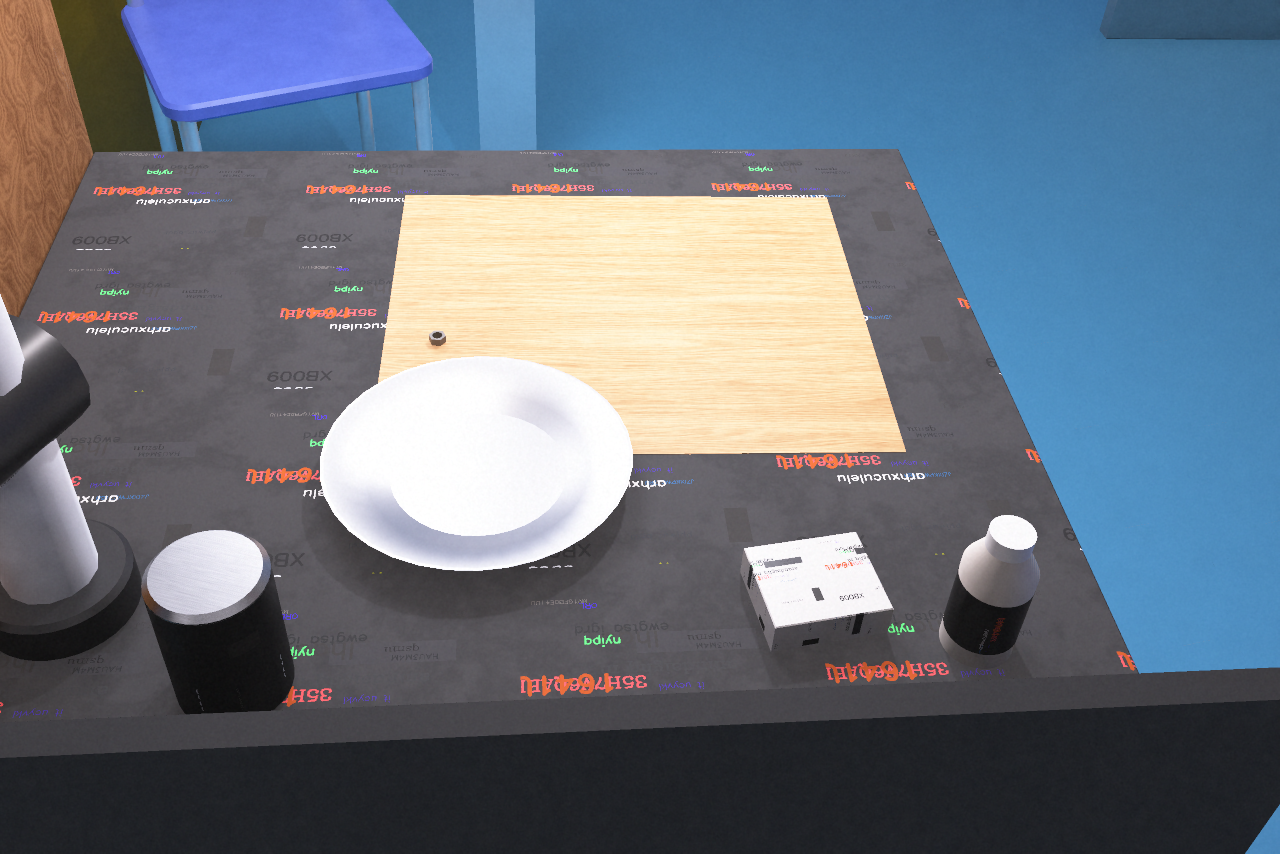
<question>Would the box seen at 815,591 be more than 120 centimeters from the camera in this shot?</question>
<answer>no</answer>
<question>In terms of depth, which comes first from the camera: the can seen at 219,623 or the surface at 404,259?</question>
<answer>the can seen at 219,623</answer>
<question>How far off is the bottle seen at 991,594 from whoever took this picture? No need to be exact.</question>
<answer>81 centimeters</answer>
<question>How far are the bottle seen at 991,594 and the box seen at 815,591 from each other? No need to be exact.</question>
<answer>12 centimeters</answer>
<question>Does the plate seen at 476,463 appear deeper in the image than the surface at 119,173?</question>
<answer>no</answer>
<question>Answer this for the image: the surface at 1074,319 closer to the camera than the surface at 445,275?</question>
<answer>no</answer>
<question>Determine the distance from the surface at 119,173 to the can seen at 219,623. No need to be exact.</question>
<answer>71 centimeters</answer>
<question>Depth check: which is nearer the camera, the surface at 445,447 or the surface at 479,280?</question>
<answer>the surface at 445,447</answer>
